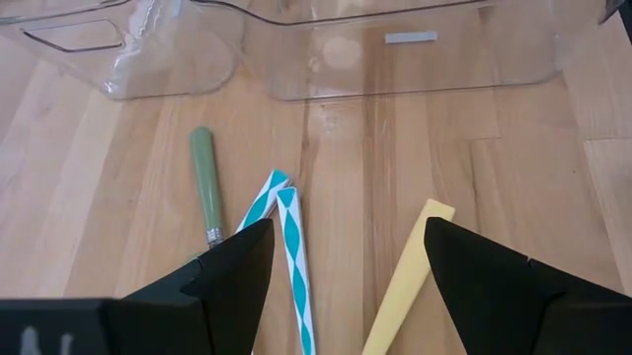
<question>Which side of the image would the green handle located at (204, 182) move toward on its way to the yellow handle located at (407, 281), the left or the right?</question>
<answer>Right</answer>
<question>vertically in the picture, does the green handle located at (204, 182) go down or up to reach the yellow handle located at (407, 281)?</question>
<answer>Down</answer>
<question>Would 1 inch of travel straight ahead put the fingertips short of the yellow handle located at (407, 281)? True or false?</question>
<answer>True</answer>
